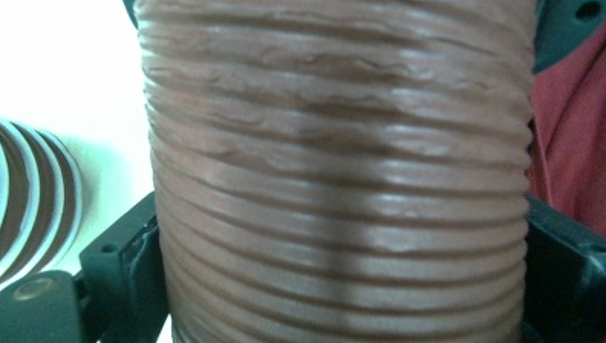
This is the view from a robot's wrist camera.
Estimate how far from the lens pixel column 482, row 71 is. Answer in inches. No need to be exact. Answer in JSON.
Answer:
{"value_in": 2}
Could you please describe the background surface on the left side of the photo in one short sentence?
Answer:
It is a bright, plain white surface.
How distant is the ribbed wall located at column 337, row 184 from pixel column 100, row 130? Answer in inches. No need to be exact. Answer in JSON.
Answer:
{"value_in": 7}
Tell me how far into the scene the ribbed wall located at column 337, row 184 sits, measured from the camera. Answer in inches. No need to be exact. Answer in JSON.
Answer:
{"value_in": 2}
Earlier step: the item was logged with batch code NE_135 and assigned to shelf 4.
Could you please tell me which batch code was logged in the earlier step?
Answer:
NE_135
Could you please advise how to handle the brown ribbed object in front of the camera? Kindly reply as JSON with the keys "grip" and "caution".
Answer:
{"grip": "hold it gently and evenly from both sides", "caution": "avoid squeezing hard, as the ribbed sides might dent"}
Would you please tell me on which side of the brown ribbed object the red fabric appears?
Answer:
On its right side
